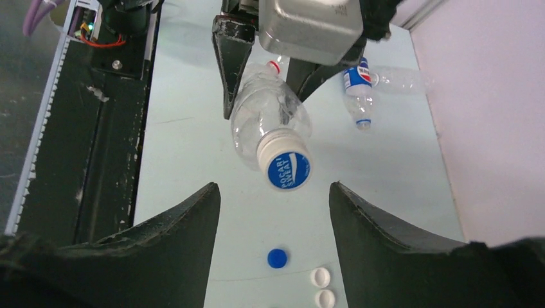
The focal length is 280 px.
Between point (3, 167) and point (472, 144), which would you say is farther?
point (472, 144)

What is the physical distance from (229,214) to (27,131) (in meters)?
0.297

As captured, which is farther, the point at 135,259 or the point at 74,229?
the point at 74,229

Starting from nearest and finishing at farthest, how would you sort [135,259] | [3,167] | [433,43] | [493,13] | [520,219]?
1. [135,259]
2. [3,167]
3. [520,219]
4. [493,13]
5. [433,43]

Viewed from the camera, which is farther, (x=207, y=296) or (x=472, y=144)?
(x=472, y=144)

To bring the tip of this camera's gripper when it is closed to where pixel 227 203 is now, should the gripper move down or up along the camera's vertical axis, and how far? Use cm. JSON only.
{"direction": "down", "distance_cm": 6.1}

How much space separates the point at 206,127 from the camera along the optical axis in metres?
0.475

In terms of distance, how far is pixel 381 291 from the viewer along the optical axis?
72 mm

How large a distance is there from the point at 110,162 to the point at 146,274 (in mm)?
387

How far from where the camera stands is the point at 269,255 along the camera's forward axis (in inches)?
17.43

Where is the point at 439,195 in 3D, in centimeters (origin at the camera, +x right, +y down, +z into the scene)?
(40.1, 10.0, 66.8)

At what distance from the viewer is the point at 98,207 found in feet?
1.212

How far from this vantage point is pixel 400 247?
0.213 ft

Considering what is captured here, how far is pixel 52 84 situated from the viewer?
395 mm

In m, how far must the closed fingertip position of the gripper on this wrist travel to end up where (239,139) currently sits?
0.057

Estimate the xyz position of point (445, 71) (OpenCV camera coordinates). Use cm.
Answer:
(47.2, -22.9, 75.8)

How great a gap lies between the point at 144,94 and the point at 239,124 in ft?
1.069

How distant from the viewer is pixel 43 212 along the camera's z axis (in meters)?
0.343

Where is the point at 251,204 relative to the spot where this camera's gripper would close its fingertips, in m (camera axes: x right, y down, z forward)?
(-0.038, 0.066, 0.313)

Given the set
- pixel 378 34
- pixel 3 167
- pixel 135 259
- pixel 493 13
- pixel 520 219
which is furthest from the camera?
pixel 493 13

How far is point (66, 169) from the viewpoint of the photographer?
367mm

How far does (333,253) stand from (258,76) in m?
0.375

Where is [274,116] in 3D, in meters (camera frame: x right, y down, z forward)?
(0.000, -0.024, 0.179)

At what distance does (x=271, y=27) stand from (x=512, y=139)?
0.713m

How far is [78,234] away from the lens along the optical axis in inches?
13.81

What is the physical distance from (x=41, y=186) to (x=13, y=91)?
0.462 feet

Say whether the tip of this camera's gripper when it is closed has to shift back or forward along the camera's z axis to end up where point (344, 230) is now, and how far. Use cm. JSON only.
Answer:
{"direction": "back", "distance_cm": 3.9}
